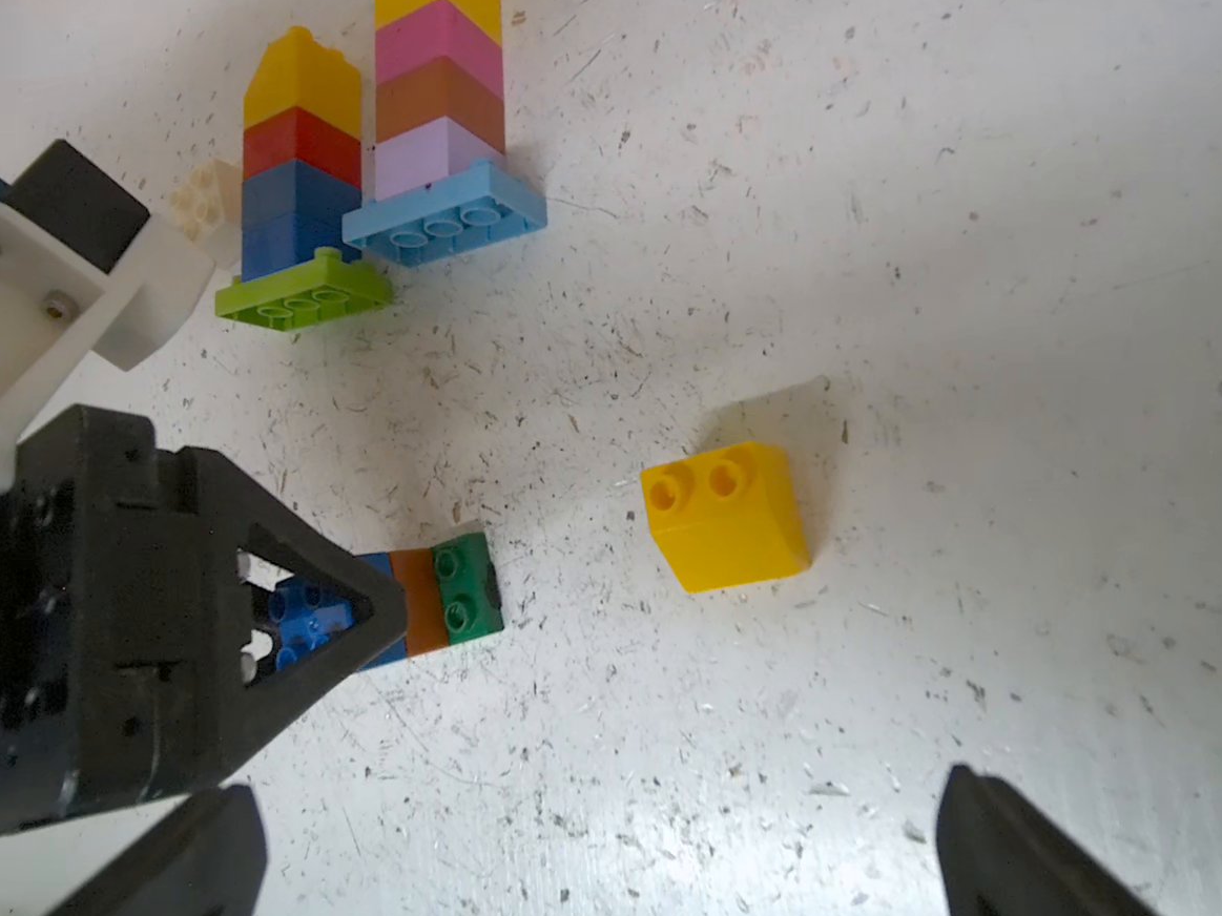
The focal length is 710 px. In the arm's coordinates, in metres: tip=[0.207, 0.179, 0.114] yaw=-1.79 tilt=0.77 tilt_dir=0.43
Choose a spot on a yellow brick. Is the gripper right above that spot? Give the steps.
Yellow brick: pixel (721, 497)
Spot straight below the gripper: (795, 680)
Error right in the image: about -0.008 m
Error up in the image: about 0.044 m
Image right, in the arm's axes = (cos(yaw), sin(yaw)) = (cos(-1.79), sin(-1.79)) = (-0.217, -0.976)
Image up, in the arm's axes = (-sin(yaw), cos(yaw)) = (0.976, -0.217)
Move = error right * image right + error up * image up = -0.008 * (-0.217, -0.976) + 0.044 * (0.976, -0.217) = (0.045, -0.002) m
New position = tip + move = (0.207, 0.179) + (0.045, -0.002) = (0.252, 0.177) m
Distance to move = sqrt(0.045^2 + (-0.002)^2) = 0.045 m
Lined up (within 0.02 m)? 0.045 >= 0.02, so no
